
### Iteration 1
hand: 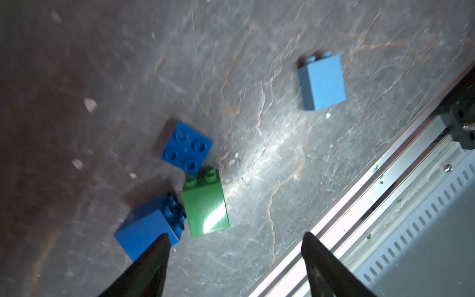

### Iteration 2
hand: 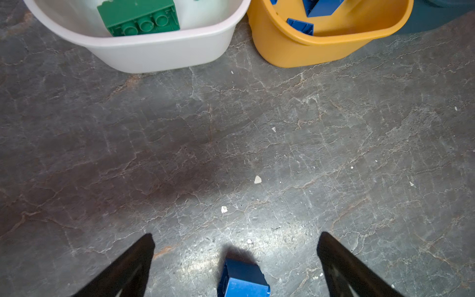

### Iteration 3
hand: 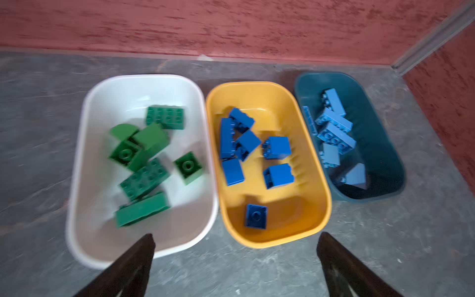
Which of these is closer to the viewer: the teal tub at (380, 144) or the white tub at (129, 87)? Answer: white tub
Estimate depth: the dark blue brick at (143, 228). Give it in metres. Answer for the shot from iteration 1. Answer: 0.129
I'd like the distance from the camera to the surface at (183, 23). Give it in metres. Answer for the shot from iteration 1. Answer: 0.137
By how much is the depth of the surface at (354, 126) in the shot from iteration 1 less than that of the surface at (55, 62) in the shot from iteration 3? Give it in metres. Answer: 0.143
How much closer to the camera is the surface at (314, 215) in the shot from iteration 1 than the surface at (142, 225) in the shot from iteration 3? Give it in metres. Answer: 0.055
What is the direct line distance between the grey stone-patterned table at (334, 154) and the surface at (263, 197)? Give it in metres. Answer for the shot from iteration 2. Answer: 0.106
